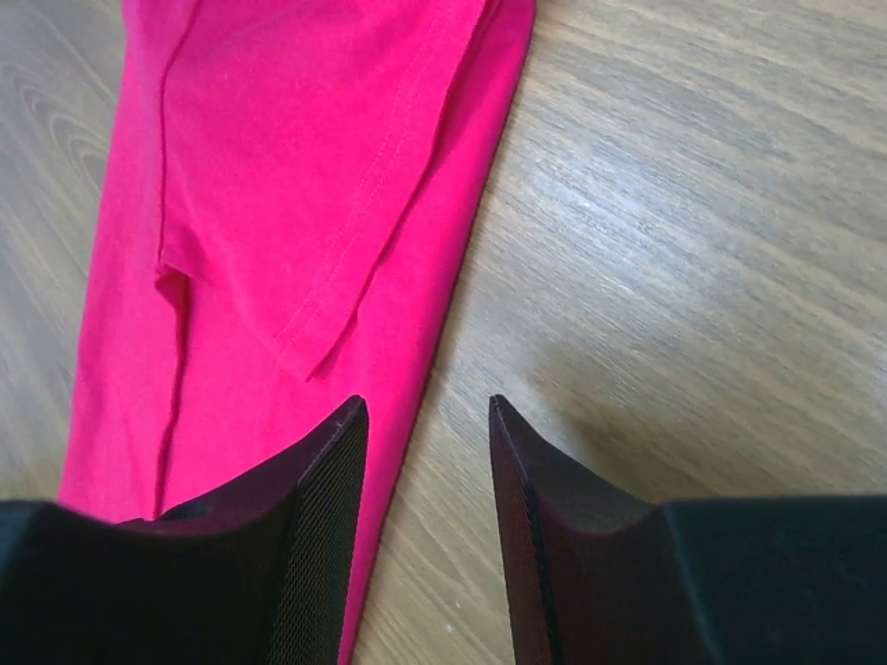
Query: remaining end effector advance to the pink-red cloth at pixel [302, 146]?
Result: Looks like 11.9 cm.
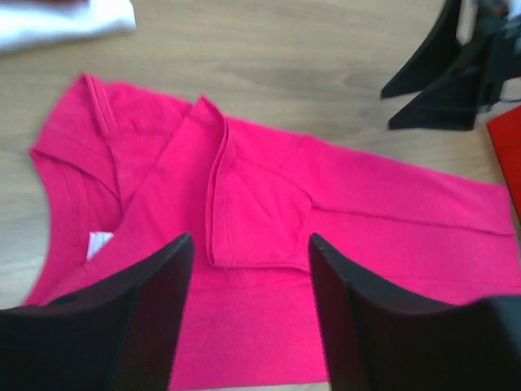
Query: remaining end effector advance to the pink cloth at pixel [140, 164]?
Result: Looks like 12.3 cm.
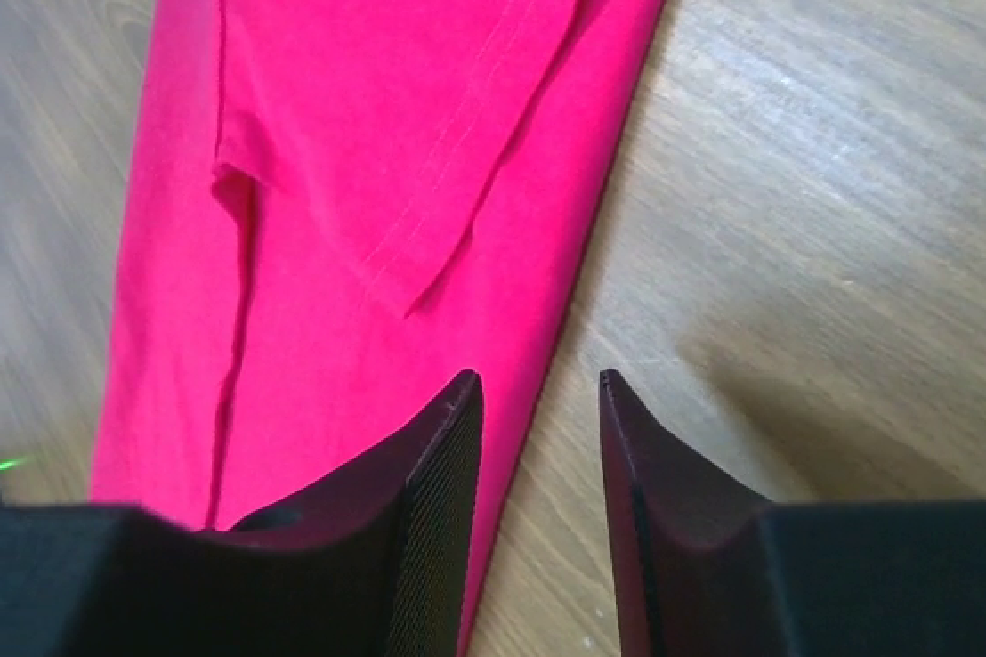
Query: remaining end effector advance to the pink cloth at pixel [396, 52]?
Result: Looks like 11.4 cm.
